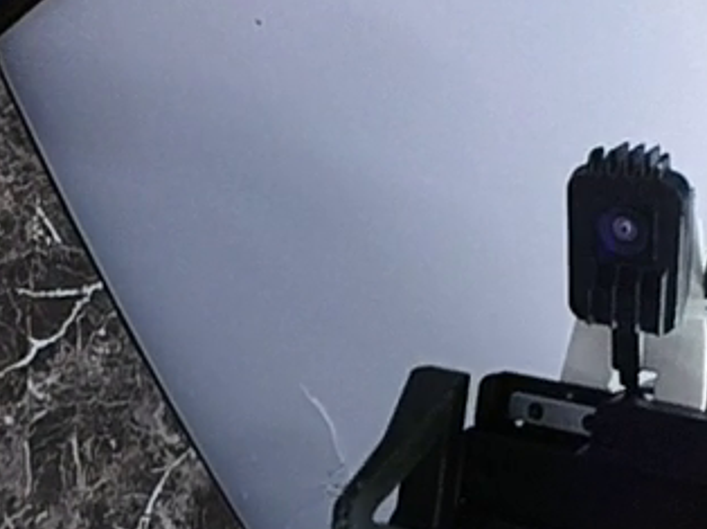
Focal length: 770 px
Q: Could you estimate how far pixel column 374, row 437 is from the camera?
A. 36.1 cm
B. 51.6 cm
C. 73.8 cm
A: C
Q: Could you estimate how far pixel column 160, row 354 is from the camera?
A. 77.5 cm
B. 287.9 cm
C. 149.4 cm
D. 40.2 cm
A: A
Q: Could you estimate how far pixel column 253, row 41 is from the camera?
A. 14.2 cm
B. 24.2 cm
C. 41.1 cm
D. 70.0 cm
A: D
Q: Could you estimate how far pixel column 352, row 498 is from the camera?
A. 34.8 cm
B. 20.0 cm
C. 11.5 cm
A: B
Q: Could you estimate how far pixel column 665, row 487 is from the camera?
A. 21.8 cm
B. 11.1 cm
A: A
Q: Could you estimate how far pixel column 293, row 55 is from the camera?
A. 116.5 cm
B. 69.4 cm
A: B
